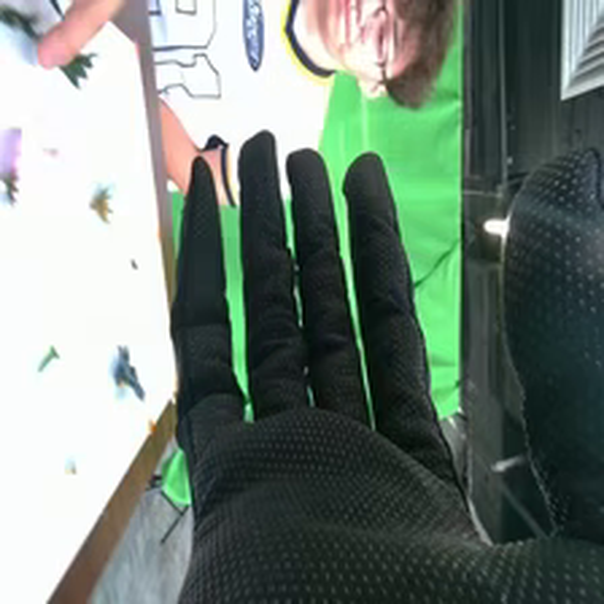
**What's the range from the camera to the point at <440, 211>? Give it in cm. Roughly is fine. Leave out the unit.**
148

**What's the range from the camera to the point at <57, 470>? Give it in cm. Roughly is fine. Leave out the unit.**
26

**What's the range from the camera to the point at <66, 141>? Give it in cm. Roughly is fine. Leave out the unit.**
30

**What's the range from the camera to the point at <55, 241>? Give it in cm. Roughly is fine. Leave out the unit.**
27

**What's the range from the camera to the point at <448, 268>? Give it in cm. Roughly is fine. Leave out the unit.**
150

